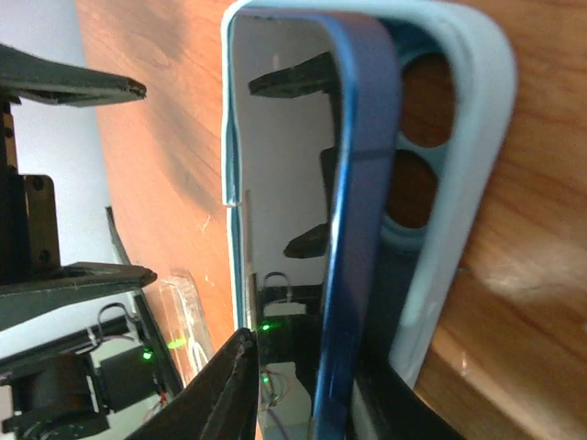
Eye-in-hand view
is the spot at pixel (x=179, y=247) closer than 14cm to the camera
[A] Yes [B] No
[B] No
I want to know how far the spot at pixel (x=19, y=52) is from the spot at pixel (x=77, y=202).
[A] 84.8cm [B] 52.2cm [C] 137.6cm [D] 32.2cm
[B] 52.2cm
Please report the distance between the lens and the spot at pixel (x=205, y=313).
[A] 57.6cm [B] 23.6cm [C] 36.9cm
[B] 23.6cm
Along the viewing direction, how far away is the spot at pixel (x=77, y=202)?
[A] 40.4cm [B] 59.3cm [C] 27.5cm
[B] 59.3cm
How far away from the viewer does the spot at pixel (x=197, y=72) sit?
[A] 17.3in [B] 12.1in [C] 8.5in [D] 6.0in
[D] 6.0in
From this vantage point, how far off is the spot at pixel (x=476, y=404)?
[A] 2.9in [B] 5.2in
[A] 2.9in
